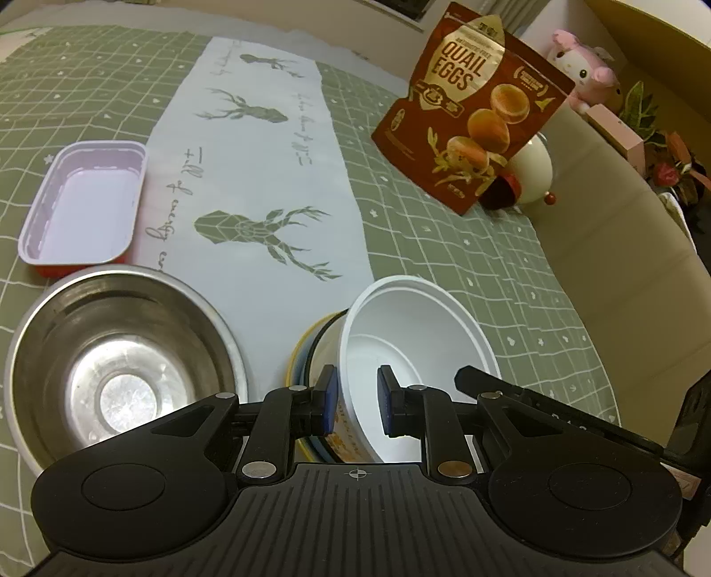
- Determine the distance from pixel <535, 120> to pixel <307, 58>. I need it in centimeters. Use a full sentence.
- The distance separating pixel <535, 120> and pixel <307, 58> is roughly 64.8cm.
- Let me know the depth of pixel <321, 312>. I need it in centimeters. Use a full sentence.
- The depth of pixel <321, 312> is 32.8cm.
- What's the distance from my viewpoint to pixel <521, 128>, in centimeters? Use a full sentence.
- The camera is separated from pixel <521, 128> by 49.2cm.
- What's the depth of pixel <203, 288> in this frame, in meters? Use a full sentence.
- Along the camera's viewing axis, pixel <203, 288> is 0.280m out.
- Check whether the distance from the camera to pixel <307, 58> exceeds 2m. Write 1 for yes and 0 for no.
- 0
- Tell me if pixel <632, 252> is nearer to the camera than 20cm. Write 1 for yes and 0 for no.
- 0
